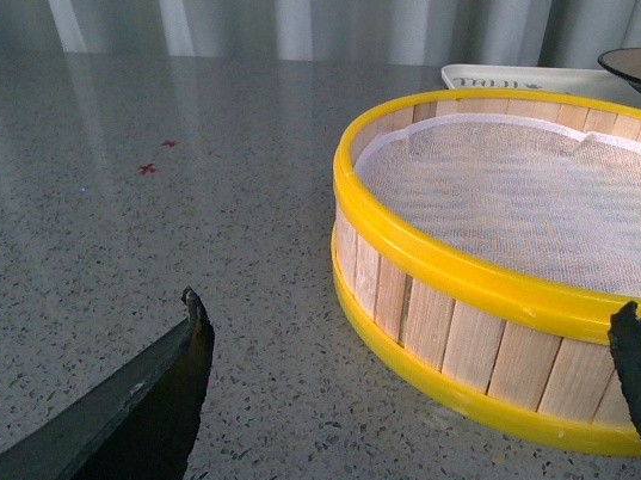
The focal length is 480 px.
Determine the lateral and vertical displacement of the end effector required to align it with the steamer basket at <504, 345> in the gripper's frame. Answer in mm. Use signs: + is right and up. [38, -45]
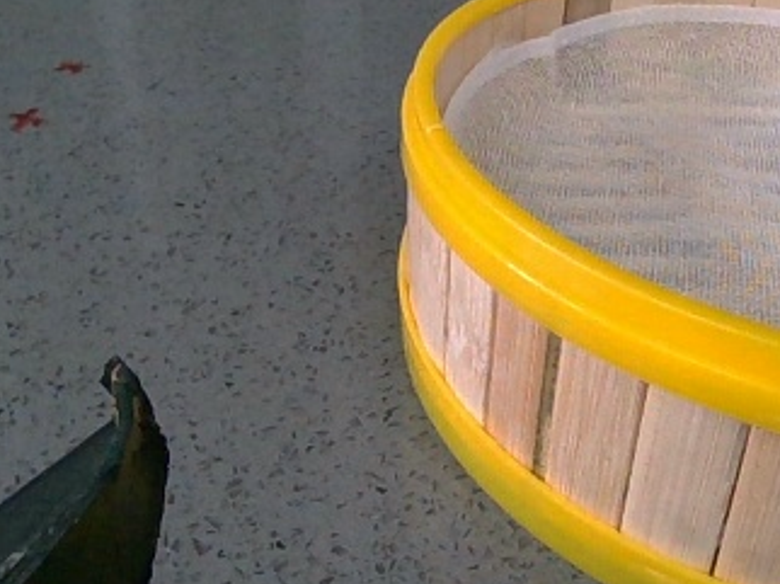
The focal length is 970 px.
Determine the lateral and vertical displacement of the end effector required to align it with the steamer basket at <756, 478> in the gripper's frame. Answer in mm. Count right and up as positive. [38, -45]
